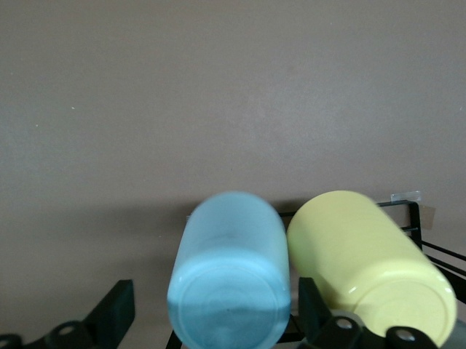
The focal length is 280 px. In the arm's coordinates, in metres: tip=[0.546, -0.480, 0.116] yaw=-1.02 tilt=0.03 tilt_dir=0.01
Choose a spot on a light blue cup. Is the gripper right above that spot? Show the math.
Light blue cup: pixel (229, 279)
Spot straight below the gripper: (217, 284)
Error right in the picture ≈ 0.008 m
Error up in the picture ≈ 0.016 m
Picture right, in the arm's axes = (cos(yaw), sin(yaw)) = (cos(-1.02), sin(-1.02)) = (0.523, -0.852)
Picture up, in the arm's axes = (-sin(yaw), cos(yaw)) = (0.852, 0.523)
Move = error right × picture right + error up × picture up = 0.008 × (0.523, -0.852) + 0.016 × (0.852, 0.523) = (0.018, 0.002) m
Target = tip + move = (0.546, -0.480) + (0.018, 0.002) = (0.564, -0.478) m
Distance to move = √(0.018² + 0.002²) = 0.018 m
Lined up (within 0.02 m)? 0.018 < 0.02, so yes
